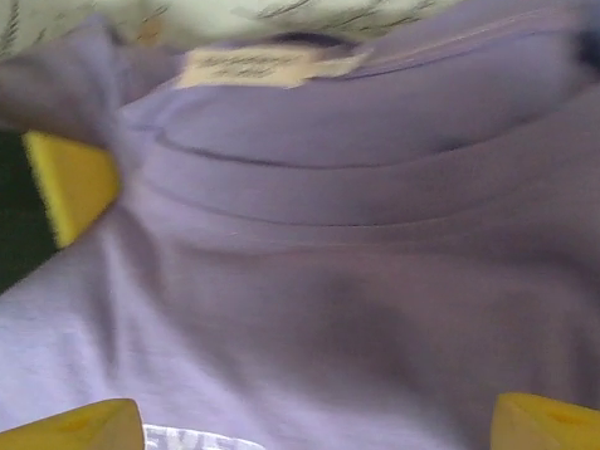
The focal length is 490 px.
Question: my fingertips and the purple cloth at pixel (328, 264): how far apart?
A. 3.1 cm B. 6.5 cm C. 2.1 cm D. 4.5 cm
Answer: B

